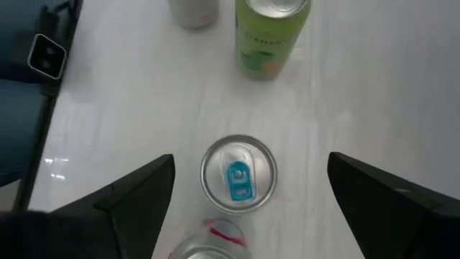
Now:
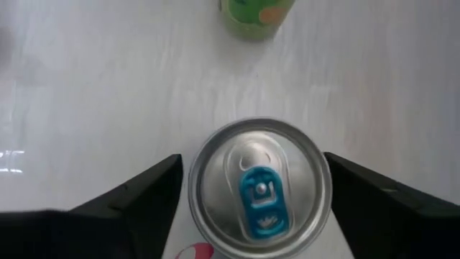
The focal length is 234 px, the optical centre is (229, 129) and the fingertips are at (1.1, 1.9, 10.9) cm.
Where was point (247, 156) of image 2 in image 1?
[232, 155]
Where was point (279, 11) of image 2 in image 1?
[276, 63]
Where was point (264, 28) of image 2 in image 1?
[266, 73]
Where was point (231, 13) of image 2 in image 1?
[242, 62]
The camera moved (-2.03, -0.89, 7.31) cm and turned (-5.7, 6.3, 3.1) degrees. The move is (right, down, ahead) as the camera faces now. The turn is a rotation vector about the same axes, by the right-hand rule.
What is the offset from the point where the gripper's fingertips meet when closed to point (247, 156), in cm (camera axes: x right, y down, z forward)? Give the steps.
Match in image 1: (232, 155)
Lens distortion: small
With the camera's turn undone = (232, 155) rotated by (5.7, -6.3, -3.1) degrees = (207, 132)
Disparity in x = 207 - 247 = -40 px
Pixels from centre = 207 - 229 = -22 px
Depth = (focal length · move right - pixels from centre · move ahead) / disparity = (234 · (-2.03) - (-22) · 7.31) / (-40) = (-475.02 - (-160.82)) / (-40) = -314.2 / (-40) = 7.9 cm
Right of the camera = (x - centre x) · depth / focal length = (247 - 229) · 7.9 / 234 = 0.6 cm
Down from the camera = (y - centre y) · depth / focal length = (156 - 129) · 7.9 / 234 = 0.9 cm
Offset = (right, down, depth) - fingertips = (0.6, 0.9, 7.9) - (1.1, 1.9, 10.9) = (-0.5, -1.0, -3.0) cm
Is that point where the fingertips would close? no
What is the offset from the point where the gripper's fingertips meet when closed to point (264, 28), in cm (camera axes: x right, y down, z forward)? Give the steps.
Match in image 1: (266, 73)
Lens distortion: small
With the camera's turn undone = (266, 73) rotated by (5.7, -6.3, -3.1) degrees = (237, 47)
Disparity in x = 237 - 264 = -27 px
Pixels from centre = 237 - 229 = 8 px
Depth = (focal length · move right - pixels from centre · move ahead) / disparity = (234 · (-2.03) - 8 · 7.31) / (-27) = (-475.02 - 58.48) / (-27) = -533.5 / (-27) = 19.8 cm
Right of the camera = (x - centre x) · depth / focal length = (264 - 229) · 19.8 / 234 = 3.0 cm
Down from the camera = (y - centre y) · depth / focal length = (28 - 129) · 19.8 / 234 = -8.5 cm
Offset = (right, down, depth) - fingertips = (3.0, -8.5, 19.8) - (1.1, 1.9, 10.9) = (1.9, -10.4, 8.9) cm
Is that point where the fingertips would close? no
